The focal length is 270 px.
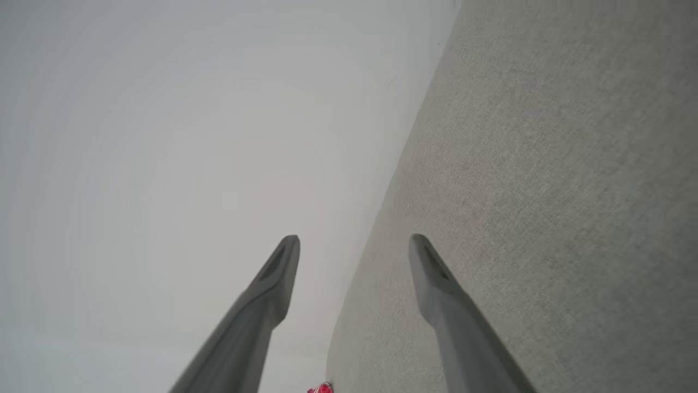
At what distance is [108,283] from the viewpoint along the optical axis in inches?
29.36

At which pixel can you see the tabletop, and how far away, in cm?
[545,164], 16.0 cm

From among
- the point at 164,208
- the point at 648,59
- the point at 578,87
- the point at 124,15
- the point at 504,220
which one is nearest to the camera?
the point at 648,59

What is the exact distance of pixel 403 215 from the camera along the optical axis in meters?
0.348

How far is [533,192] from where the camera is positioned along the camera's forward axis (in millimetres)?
164

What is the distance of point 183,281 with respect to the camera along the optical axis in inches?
29.75

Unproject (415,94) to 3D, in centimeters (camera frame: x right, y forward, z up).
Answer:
(13.5, 54.2, 20.3)

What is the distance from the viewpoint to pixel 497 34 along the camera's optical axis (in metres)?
0.232

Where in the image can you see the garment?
(323, 388)

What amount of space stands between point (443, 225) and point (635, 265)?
5.63 inches

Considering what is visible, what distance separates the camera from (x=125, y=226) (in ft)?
2.159

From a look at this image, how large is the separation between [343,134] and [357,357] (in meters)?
0.417

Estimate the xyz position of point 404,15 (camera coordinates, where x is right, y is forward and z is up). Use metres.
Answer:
(0.100, 0.478, 0.322)

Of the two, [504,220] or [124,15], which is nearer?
[504,220]

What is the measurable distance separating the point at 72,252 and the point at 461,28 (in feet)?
3.266

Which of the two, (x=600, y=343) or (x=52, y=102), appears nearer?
(x=600, y=343)

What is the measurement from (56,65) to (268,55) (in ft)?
1.296

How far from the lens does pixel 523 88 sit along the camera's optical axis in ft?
0.613

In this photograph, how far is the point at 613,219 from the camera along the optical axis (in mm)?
121
